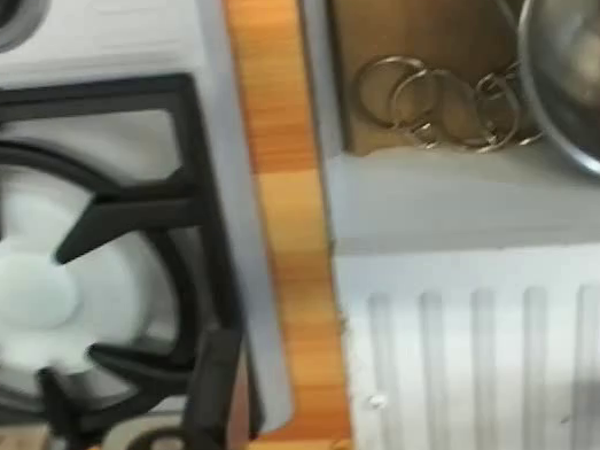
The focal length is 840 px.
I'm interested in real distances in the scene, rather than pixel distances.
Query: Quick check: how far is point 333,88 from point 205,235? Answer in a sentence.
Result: It comes to 0.098 metres.
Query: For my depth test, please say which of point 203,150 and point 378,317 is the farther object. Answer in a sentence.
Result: Point 378,317 is further away.
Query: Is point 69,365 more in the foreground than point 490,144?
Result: yes
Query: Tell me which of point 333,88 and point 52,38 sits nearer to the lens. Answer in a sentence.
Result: Pretty sure it's point 52,38.
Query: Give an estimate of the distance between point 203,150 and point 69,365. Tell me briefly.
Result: About 0.095 metres apart.
